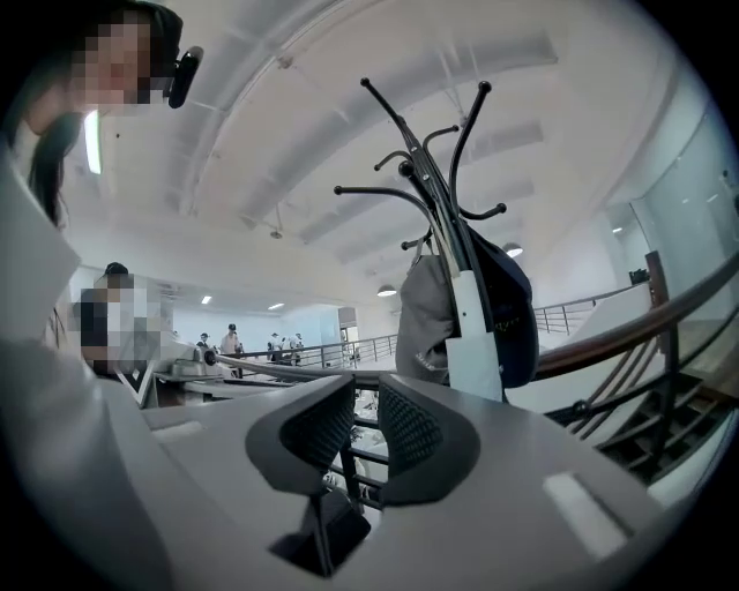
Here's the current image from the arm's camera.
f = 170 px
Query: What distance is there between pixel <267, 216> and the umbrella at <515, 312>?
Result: 379.7 centimeters.
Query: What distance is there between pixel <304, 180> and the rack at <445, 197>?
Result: 292.8 centimeters.
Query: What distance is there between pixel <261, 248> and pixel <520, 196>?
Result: 587.3 centimeters.
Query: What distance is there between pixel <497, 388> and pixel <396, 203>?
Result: 370.2 centimeters.
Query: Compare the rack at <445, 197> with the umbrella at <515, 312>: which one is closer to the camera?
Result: The umbrella.
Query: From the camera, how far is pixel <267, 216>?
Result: 295.1 centimeters.
